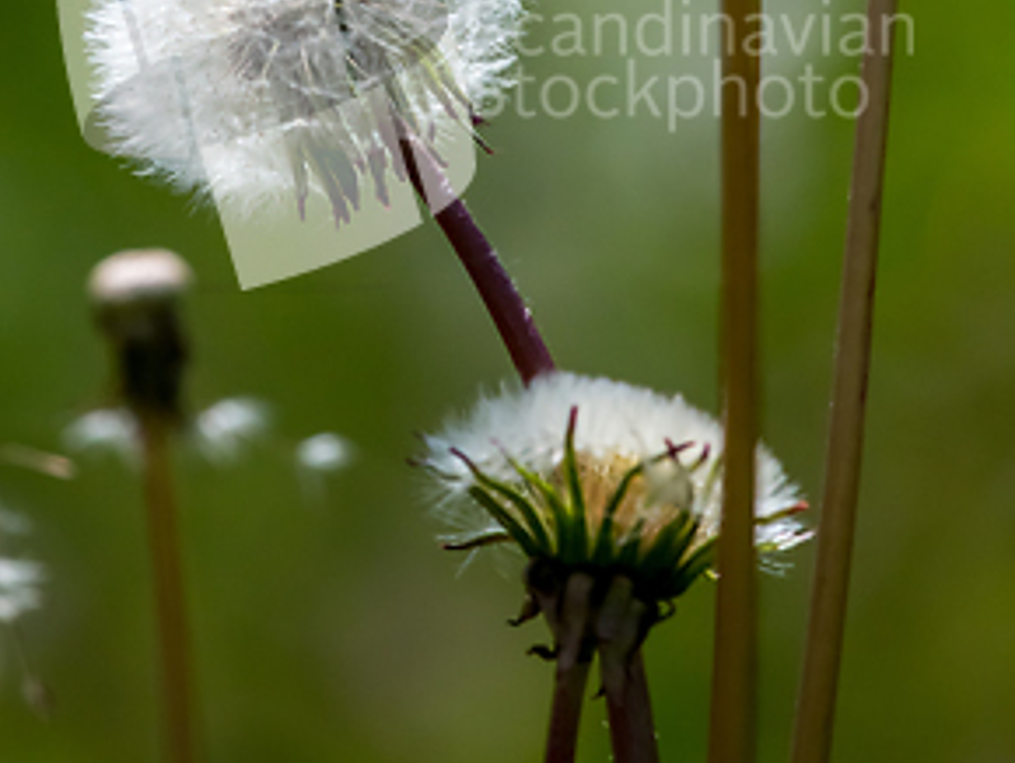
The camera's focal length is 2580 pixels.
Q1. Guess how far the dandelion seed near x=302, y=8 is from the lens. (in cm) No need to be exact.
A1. About 28 cm from the camera.

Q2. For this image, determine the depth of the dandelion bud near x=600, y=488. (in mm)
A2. I'd estimate 238 mm.

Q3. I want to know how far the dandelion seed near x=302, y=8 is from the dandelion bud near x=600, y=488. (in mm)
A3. About 65 mm apart.

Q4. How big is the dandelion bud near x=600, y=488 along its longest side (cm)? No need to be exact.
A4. I'd say 4 cm.

